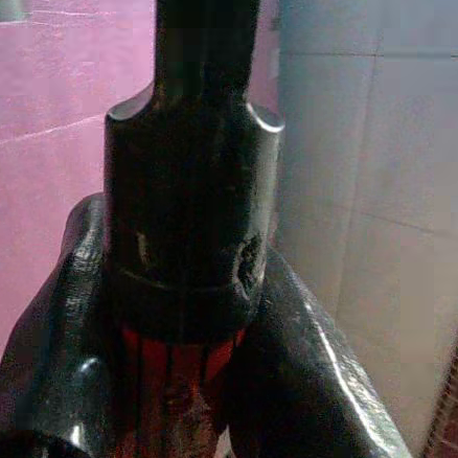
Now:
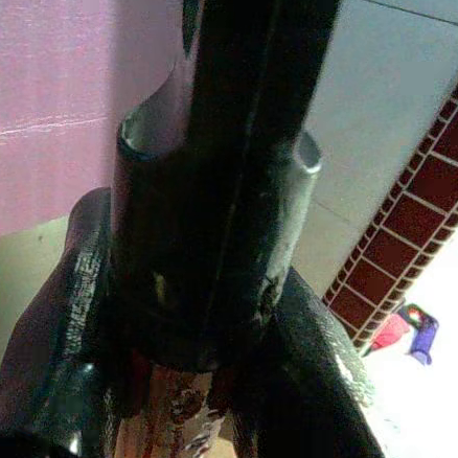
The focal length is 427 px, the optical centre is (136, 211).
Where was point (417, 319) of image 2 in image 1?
out of view
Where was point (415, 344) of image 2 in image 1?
out of view
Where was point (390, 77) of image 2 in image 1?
out of view
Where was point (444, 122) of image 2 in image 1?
out of view
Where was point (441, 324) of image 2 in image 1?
out of view
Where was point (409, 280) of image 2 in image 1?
out of view
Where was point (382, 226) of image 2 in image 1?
out of view
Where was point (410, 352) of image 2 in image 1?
out of view
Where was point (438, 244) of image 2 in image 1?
out of view
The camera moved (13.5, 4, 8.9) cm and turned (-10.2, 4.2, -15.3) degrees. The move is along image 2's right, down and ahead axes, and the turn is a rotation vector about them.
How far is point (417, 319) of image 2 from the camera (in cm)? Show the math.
Same point in image 1: out of view, so can't triangulate
Depth ~ 105.9 cm
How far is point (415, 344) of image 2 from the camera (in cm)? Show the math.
Same point in image 1: out of view, so can't triangulate
Depth ~ 100.0 cm
